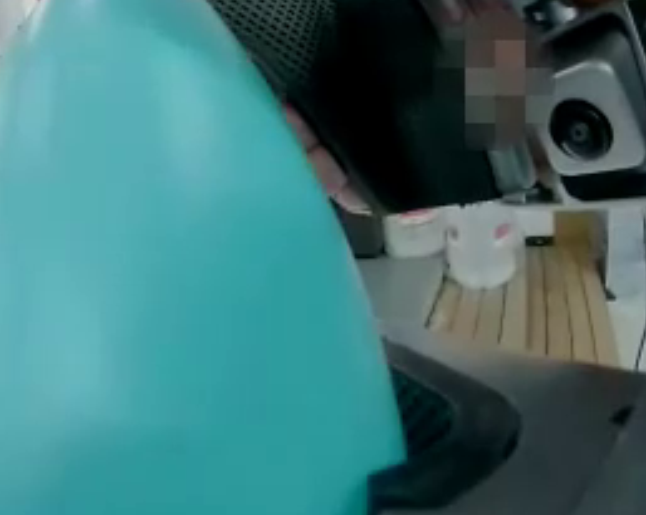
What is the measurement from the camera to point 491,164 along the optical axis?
0.409 ft

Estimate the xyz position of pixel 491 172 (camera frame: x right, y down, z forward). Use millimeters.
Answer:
(54, -24, 126)

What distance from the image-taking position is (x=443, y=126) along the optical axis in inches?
4.64

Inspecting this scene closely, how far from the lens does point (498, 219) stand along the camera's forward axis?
1632 mm

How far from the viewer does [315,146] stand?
11.5cm

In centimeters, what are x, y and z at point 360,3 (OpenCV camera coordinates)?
(1.8, -7.6, 10.7)

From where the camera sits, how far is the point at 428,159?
12.2 cm

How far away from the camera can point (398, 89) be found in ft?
0.370

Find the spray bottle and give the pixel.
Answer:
(147,307)

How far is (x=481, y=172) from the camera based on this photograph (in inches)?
4.94

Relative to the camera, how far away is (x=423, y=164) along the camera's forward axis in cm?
12.3
